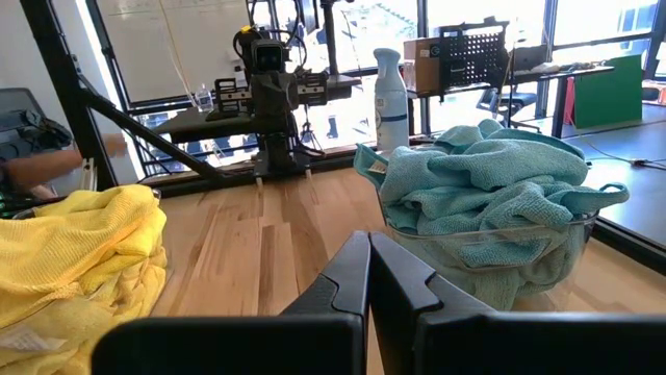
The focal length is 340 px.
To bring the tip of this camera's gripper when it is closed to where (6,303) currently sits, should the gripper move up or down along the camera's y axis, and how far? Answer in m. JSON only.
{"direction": "down", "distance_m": 0.060}

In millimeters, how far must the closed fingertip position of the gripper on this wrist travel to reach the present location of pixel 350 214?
449

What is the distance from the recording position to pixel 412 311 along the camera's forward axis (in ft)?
0.205

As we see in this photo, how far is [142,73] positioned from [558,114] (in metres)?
3.630

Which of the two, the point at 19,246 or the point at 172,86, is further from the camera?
the point at 172,86

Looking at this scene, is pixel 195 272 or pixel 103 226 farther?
pixel 195 272

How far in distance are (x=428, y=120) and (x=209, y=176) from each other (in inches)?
117.95

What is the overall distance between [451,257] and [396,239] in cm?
6.6

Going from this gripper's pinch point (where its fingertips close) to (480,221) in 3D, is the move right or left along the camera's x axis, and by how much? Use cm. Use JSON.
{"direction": "right", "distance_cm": 11.3}

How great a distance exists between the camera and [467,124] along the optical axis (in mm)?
400

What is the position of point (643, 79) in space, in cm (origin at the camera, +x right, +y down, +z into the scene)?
(325.1, -116.3, 355.7)

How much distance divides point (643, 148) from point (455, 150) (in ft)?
12.712

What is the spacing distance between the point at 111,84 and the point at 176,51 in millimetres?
542

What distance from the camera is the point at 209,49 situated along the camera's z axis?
2546 mm

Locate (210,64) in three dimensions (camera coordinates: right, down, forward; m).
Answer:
(-0.966, -0.958, 2.578)

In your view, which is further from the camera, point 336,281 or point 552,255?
point 552,255

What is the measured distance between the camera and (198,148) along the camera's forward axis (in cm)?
118.3

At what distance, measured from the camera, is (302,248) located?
1.564ft

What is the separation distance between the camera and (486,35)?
2.205 metres

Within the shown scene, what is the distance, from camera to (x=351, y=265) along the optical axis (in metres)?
0.080

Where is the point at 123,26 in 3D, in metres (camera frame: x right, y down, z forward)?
(-1.537, -1.170, 2.408)

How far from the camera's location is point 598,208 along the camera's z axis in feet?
0.869

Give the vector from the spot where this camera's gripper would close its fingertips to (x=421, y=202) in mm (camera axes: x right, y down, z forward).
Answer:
(70, -6, 214)

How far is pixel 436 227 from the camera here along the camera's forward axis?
1.017ft

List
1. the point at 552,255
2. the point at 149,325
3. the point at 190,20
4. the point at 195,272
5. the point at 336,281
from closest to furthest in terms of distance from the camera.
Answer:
the point at 149,325, the point at 336,281, the point at 552,255, the point at 195,272, the point at 190,20

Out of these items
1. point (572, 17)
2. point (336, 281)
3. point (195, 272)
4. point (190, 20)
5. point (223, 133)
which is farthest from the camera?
point (572, 17)

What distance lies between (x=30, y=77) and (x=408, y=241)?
3614 mm
